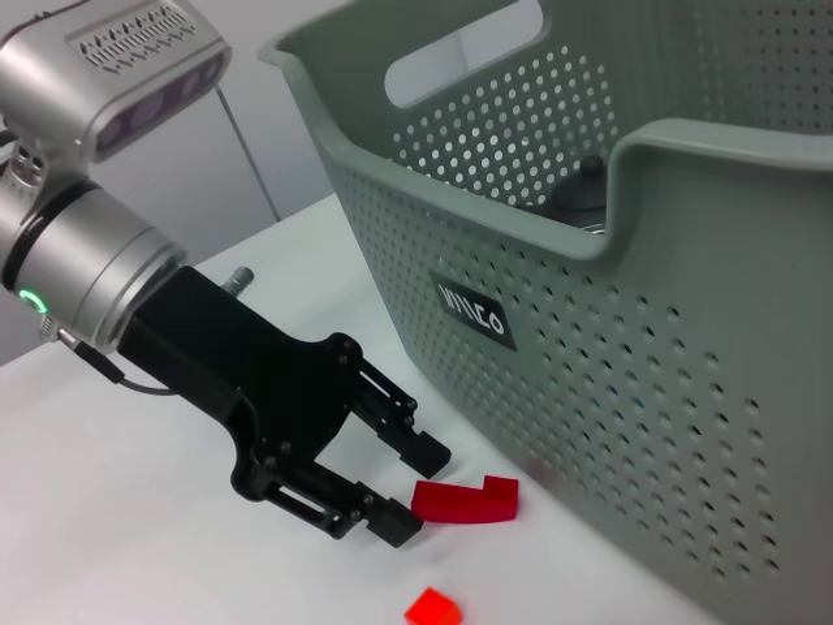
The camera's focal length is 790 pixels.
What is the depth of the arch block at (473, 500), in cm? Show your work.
Actual size ≈ 4.8 cm
Endpoints: (411, 500), (518, 500)
Apparent size = 518 − 411 = 107 px
Distance from the camera = focal length × actual size ÷ apparent size = 790 × 4.8 ÷ 107 = 35.4 cm
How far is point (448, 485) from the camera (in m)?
0.360
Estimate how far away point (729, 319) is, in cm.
18.2
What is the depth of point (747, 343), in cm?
18.2
